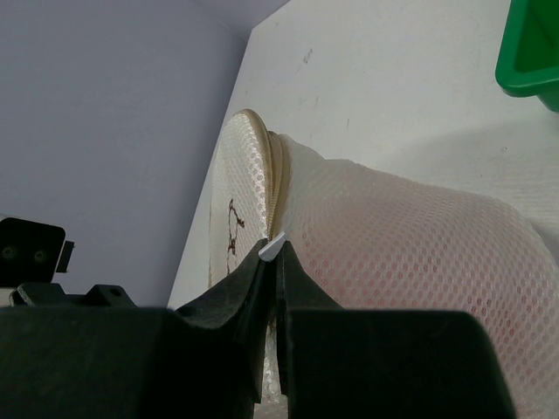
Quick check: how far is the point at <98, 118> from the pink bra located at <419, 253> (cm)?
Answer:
~64.5 centimeters.
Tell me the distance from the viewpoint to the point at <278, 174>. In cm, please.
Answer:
~15.3 centimeters.
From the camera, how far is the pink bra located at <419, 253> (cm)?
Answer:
~15.3 centimeters.
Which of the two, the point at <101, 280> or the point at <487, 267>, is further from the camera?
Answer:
The point at <101, 280>.
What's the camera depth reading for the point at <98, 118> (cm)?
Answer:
~62.1 centimeters.
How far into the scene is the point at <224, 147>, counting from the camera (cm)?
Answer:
~21.7 centimeters.
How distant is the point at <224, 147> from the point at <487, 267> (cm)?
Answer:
~15.9 centimeters.
